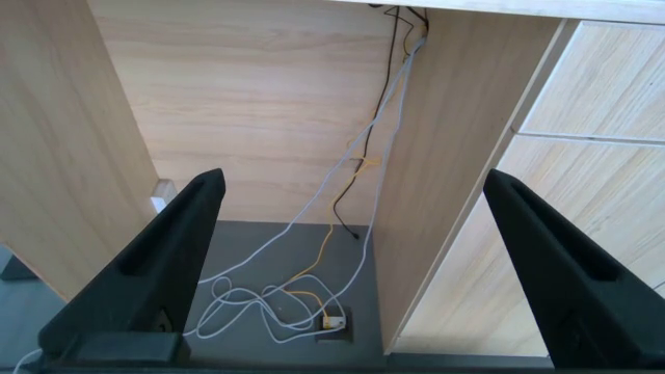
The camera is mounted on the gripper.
Question: How far away from the viewer does point (x=353, y=166) sit? Answer in a sentence.
Answer: I'd estimate 1.056 m.

Question: depth of point (x=432, y=237)
Tell me briefly.
Answer: Estimated at 0.646 m.

Question: Distance from point (x=485, y=152) to point (x=272, y=76)? Tell me briefly.
Answer: ~0.573 m

Question: Length of the straight line joining point (x=483, y=45) and point (x=353, y=166)? Tell me briefly.
Answer: Around 0.604 m, point to point.

Question: Estimate the distance from the camera to point (x=483, y=45). Answer in a sentence.
Answer: Point (x=483, y=45) sits about 0.482 m away.

Question: How far from the camera would you say point (x=437, y=43) is? Answer in a sentence.
Answer: I'd estimate 0.659 m.

Question: distance camera point (x=185, y=145)
Answer in a sentence.
Answer: Point (x=185, y=145) sits about 1.015 m away.

Question: Is it more than 0.32 m from the camera to point (x=485, y=152)?
Answer: yes

